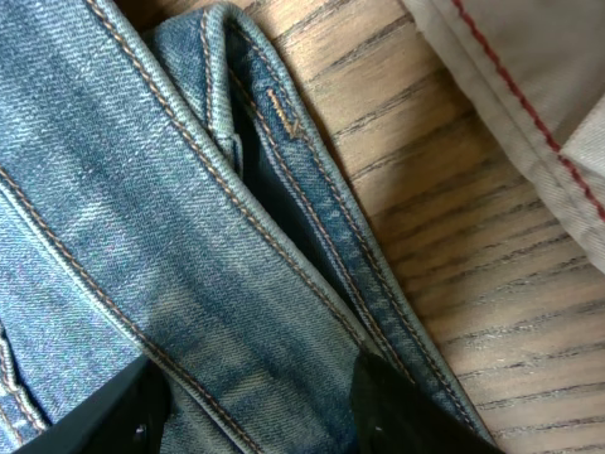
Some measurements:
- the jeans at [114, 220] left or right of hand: left
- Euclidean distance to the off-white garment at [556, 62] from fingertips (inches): 3
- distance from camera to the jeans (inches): 3
